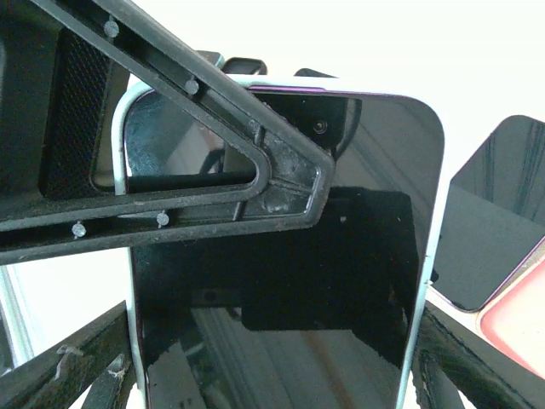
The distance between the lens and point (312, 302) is 83 mm.
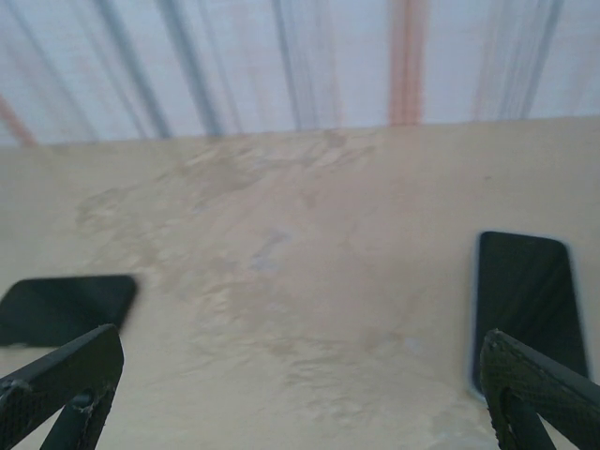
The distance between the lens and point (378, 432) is 248 mm.
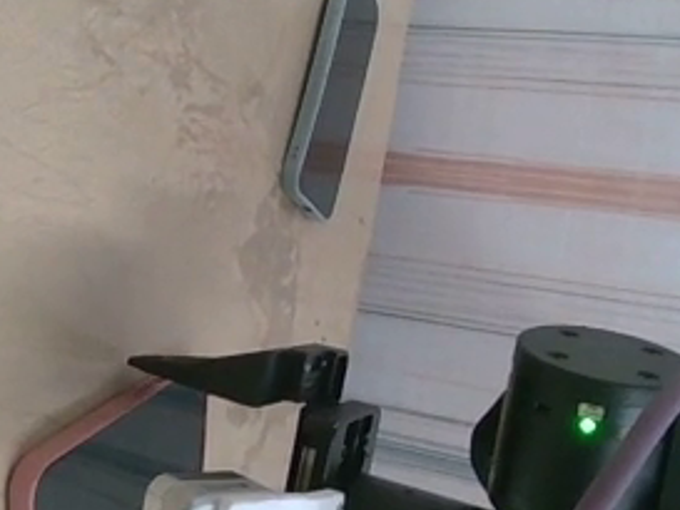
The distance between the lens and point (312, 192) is 579 mm.
